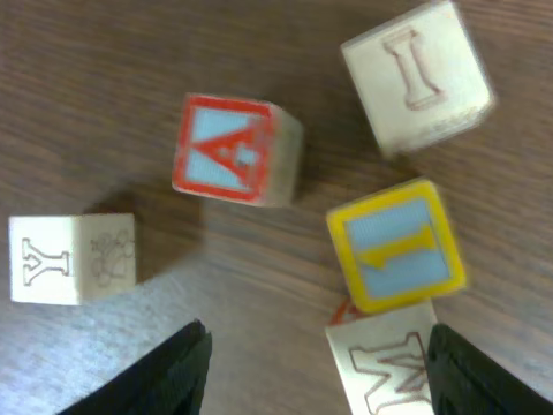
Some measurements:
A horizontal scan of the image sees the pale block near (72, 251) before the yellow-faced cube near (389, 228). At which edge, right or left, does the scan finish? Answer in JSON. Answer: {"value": "right"}
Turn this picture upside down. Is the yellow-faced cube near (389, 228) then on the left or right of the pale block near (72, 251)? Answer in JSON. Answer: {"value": "left"}
